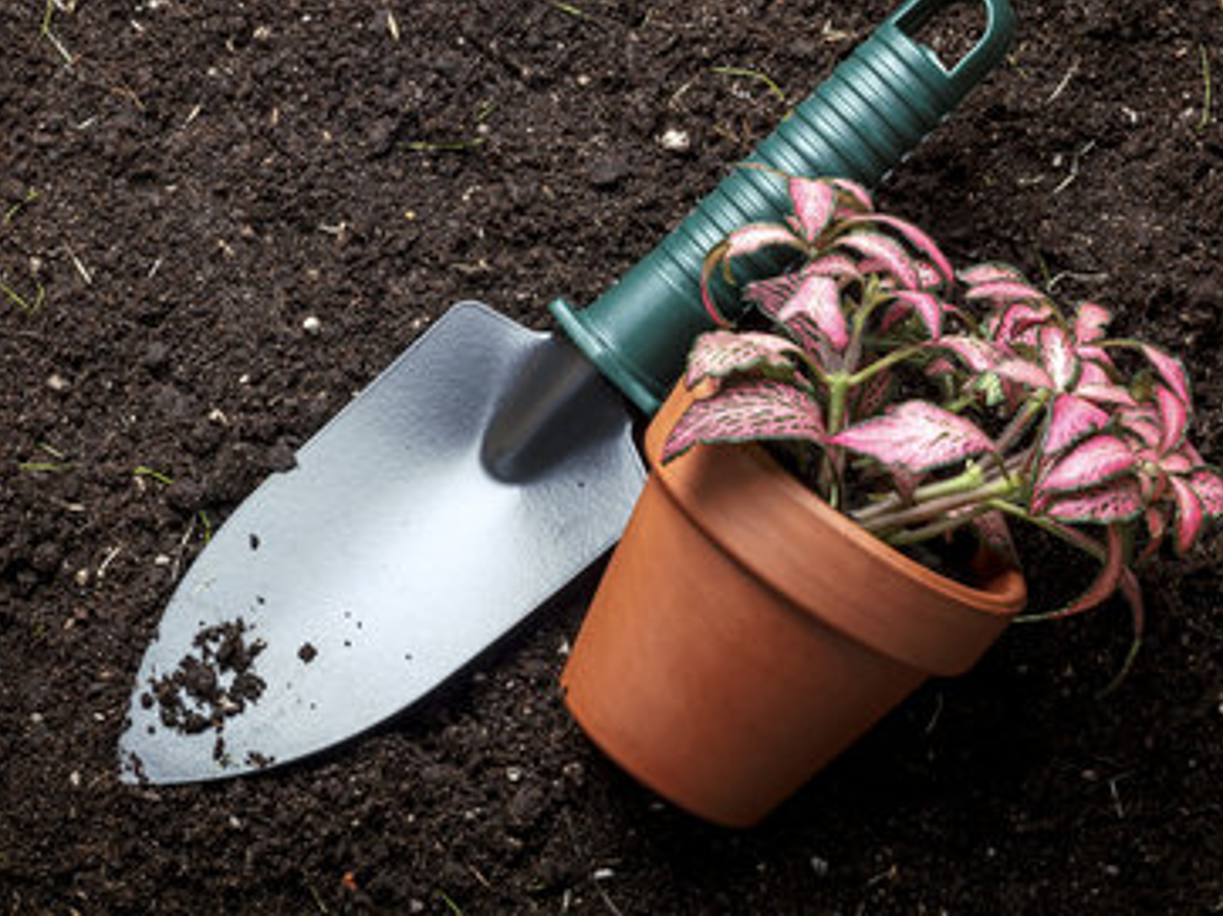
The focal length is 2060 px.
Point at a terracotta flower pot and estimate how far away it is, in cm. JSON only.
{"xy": [758, 633], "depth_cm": 48.3}
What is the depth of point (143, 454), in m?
0.57
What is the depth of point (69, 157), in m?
0.59
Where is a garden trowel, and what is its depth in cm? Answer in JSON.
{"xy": [484, 458], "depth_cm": 56.2}
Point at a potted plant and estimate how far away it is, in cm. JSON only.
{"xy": [863, 498], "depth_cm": 49.3}
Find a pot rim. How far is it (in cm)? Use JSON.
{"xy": [832, 556], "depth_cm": 46.0}
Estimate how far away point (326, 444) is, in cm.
56.4
